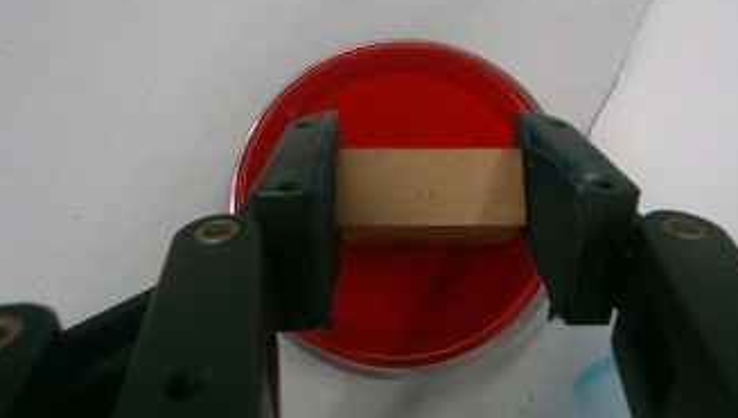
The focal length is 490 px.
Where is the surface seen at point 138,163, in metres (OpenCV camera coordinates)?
(-0.063, -0.013, 0.138)

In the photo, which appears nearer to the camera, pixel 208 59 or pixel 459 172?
pixel 459 172

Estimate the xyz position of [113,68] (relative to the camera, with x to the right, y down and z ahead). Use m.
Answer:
(-0.073, -0.040, 0.144)

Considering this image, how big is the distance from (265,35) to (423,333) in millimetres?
93

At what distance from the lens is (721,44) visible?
0.399ft

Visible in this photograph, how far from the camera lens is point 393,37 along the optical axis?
13.4cm

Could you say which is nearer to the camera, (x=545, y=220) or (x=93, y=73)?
(x=545, y=220)

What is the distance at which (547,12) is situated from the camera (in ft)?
0.424

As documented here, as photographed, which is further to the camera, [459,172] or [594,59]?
[594,59]

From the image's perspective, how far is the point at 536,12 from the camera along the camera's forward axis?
5.10 inches

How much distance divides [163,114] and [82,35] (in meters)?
0.038

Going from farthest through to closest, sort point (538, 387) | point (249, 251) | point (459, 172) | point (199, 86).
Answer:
point (199, 86) → point (538, 387) → point (459, 172) → point (249, 251)

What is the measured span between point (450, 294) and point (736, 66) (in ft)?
0.320

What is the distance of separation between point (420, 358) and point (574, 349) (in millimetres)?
39

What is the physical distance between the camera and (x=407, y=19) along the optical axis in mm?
134

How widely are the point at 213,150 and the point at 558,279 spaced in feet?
0.315

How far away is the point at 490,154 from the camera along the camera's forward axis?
0.095 m

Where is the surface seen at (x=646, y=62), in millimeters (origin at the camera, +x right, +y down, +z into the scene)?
(74, -39, 123)

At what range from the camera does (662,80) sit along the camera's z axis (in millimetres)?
122

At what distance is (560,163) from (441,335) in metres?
0.046

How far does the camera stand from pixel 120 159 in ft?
0.455

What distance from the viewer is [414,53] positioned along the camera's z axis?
117 mm

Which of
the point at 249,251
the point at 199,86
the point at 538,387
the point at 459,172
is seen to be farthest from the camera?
the point at 199,86
